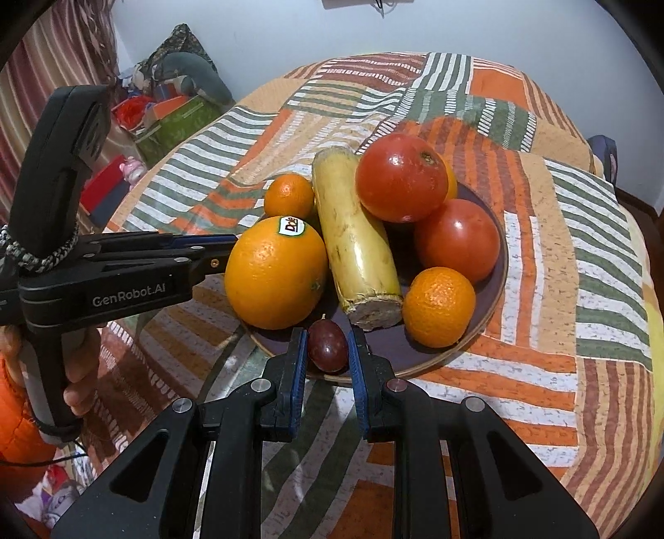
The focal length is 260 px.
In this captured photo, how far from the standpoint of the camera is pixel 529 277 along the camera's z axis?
0.433 ft

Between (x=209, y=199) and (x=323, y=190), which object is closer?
(x=323, y=190)

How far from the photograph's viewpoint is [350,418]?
11.4cm

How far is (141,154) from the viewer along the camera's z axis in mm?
1211

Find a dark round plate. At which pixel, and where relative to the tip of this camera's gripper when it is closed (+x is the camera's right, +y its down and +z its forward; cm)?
[496, 290], offset (9.2, -2.8, -1.4)

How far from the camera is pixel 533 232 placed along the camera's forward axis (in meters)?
0.144

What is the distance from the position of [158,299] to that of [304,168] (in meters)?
0.207

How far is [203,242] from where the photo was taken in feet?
0.478

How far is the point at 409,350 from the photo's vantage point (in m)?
0.121

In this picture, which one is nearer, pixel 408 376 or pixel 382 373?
pixel 382 373

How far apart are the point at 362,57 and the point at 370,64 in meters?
0.055

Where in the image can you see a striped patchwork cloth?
[581, 249]

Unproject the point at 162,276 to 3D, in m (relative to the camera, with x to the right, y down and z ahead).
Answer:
(-0.063, 0.001, 0.086)

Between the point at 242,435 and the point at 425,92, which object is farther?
the point at 425,92

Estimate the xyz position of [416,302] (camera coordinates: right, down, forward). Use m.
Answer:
(0.040, 0.012, 0.108)

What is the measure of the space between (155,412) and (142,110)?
1.716m

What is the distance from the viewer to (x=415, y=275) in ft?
0.496

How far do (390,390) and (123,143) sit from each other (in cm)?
186.1

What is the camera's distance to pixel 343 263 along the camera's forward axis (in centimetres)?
12.6
